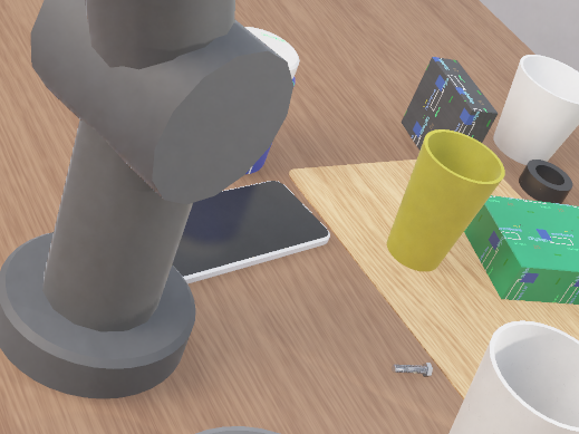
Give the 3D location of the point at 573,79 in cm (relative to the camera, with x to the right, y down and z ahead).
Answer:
(29.8, -14.4, 100.0)

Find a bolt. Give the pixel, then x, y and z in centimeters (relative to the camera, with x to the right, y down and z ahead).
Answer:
[414, 369], at (8.9, 10.9, 67.9)

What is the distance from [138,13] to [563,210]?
53.8 centimetres

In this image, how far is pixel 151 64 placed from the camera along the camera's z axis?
456 mm

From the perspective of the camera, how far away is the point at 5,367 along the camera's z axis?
57.3 cm

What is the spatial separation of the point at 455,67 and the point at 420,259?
238mm

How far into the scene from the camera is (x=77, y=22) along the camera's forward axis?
477mm

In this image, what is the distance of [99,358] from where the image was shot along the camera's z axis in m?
0.555

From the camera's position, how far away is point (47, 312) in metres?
0.569

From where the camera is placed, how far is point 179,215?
538 mm

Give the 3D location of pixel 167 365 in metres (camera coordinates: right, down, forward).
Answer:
(-0.074, 0.091, 0.588)

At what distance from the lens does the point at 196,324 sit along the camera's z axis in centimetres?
65.3

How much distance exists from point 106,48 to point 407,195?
35.5cm

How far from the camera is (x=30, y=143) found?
748 mm
